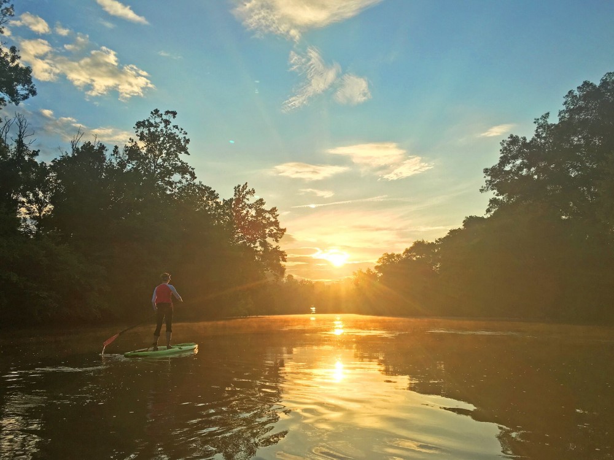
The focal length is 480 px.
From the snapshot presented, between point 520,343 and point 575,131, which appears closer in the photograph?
point 520,343

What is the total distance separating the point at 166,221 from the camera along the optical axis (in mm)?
45969

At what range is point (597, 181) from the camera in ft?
120

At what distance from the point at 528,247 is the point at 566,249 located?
3.83 metres

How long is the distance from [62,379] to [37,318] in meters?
19.2

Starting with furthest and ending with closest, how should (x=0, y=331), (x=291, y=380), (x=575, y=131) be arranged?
1. (x=575, y=131)
2. (x=0, y=331)
3. (x=291, y=380)

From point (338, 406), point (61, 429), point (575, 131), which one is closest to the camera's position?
point (61, 429)

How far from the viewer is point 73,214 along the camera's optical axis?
123 feet

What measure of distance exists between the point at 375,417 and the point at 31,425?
4.63 meters

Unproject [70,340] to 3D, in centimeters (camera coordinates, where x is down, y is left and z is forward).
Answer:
(464, 988, 2020)

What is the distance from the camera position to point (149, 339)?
21109 mm

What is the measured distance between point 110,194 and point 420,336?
28466 mm

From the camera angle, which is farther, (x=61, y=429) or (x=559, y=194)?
(x=559, y=194)

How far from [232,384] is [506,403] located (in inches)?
199

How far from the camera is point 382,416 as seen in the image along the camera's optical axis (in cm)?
710

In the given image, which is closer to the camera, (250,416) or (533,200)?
(250,416)

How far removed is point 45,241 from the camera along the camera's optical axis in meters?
26.4

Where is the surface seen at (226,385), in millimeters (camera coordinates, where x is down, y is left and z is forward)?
(3071, 1581, 9523)

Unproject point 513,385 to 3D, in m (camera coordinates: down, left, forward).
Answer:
(3.20, -4.24, 9.91)

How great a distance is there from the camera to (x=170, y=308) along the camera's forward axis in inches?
615

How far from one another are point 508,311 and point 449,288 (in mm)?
13642

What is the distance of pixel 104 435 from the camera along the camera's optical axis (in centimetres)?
588

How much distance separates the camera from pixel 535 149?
50562 millimetres
